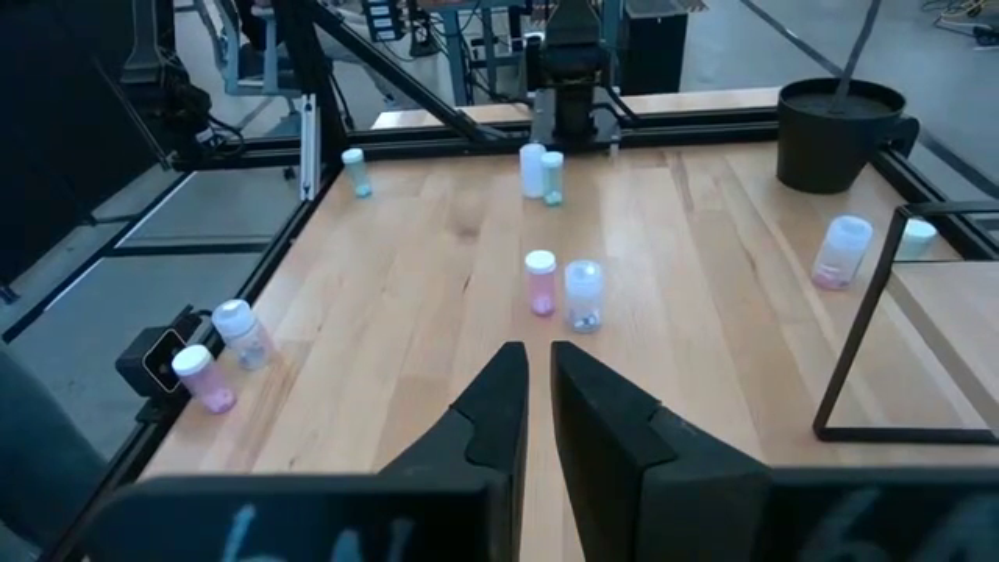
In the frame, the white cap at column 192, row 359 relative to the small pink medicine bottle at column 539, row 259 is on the left.
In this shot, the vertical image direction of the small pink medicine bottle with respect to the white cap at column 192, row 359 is up.
